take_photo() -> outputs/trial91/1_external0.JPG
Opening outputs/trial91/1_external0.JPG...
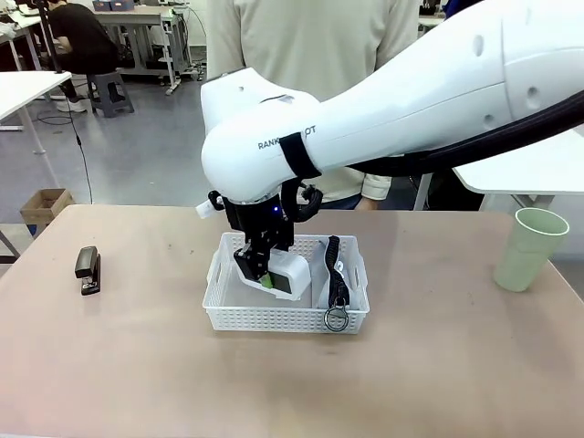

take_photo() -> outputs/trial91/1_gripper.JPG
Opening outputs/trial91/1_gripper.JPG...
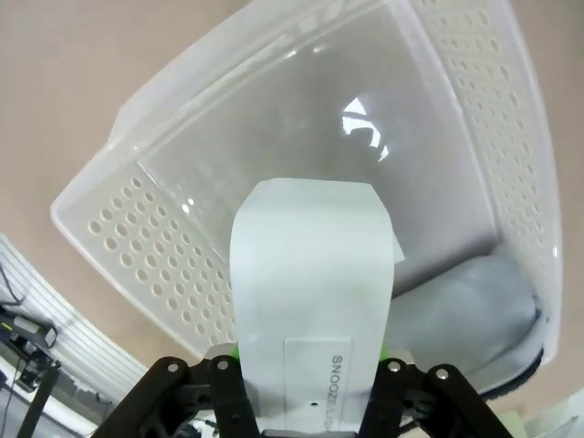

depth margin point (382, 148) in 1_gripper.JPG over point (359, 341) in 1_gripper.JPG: 0.098 m
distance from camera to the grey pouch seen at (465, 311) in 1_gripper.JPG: 0.195 m
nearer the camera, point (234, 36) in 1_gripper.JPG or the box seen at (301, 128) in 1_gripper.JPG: Point (234, 36) in 1_gripper.JPG
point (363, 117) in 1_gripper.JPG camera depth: 0.179 m
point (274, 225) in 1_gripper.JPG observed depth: 0.085 m
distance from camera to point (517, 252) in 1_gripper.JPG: 0.191 m
